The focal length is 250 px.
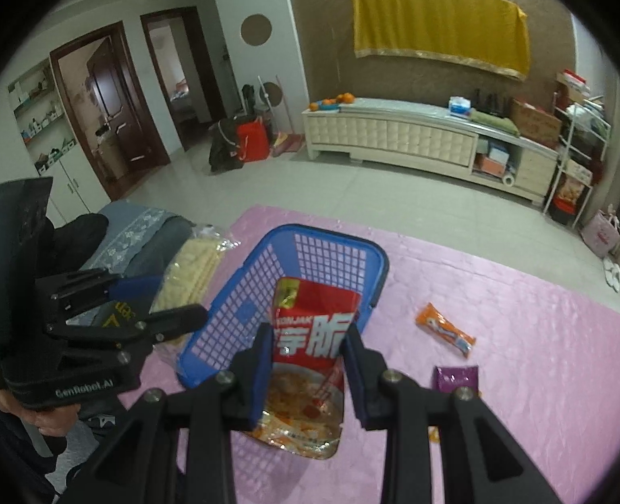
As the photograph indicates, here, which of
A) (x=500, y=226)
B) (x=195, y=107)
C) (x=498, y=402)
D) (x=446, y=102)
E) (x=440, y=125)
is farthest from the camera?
(x=195, y=107)

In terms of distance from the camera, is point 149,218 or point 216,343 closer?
point 216,343

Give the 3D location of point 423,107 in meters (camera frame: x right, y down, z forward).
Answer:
(0.711, -0.919, 1.250)

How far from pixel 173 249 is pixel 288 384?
74.7cm

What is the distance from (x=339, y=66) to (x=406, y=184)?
101.6 cm

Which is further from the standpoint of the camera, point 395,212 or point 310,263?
point 395,212

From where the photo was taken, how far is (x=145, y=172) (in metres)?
2.496

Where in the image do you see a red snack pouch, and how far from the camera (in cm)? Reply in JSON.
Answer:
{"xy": [314, 315], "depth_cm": 10.8}

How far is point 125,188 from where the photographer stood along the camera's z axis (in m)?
2.294

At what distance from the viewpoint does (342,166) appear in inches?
63.13

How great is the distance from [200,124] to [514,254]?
4152 millimetres

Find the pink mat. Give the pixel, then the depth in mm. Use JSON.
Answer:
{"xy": [508, 355], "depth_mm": 279}

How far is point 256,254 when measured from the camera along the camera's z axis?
34.0cm

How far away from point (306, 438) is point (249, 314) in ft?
0.880

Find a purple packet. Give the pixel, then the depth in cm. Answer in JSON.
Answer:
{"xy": [455, 378], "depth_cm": 27.3}

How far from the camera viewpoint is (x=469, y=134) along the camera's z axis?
1084 mm

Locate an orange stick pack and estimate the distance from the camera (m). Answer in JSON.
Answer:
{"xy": [445, 329], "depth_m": 0.320}

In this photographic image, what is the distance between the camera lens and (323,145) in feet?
5.329

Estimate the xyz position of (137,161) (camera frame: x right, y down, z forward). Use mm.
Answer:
(-2279, -1243, 2542)

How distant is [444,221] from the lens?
1.121m

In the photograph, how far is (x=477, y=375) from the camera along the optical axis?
261 millimetres
